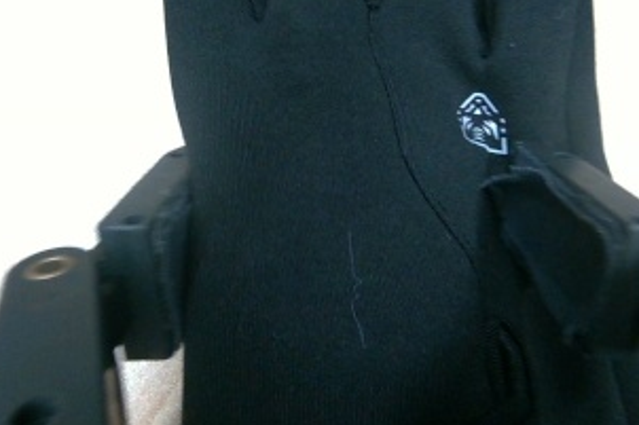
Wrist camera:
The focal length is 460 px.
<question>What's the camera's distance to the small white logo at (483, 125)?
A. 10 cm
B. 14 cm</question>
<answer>A</answer>
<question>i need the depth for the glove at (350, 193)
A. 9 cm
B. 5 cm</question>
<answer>A</answer>
